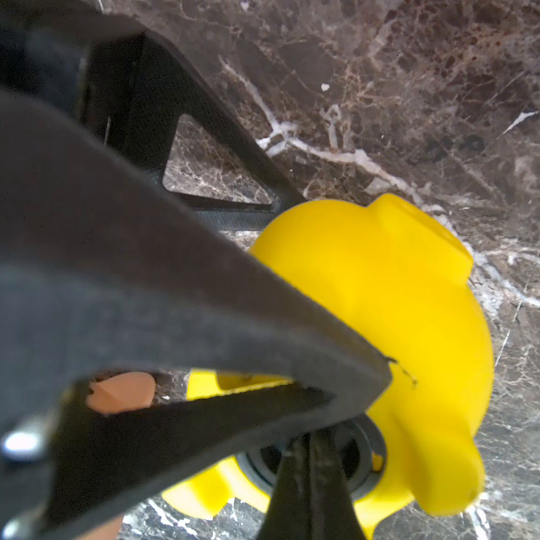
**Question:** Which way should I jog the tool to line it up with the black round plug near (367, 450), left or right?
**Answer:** Right

